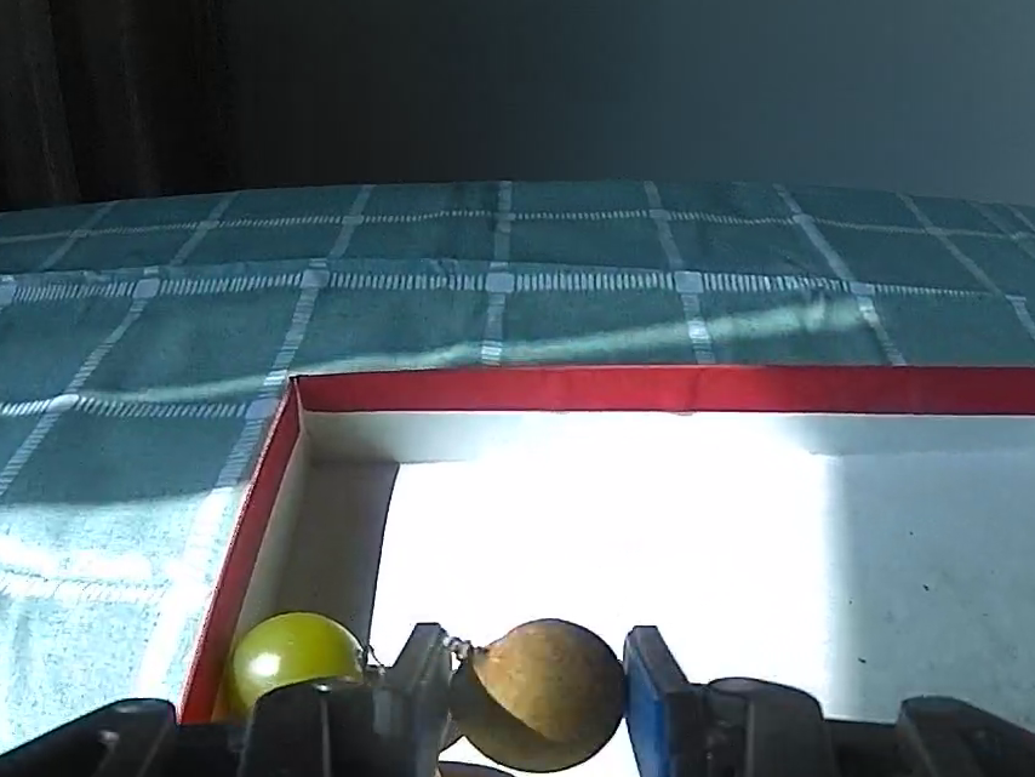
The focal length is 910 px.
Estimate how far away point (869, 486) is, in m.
0.30
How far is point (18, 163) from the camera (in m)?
0.80
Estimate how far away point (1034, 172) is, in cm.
96.8
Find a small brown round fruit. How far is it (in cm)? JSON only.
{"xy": [541, 697], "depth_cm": 13.4}
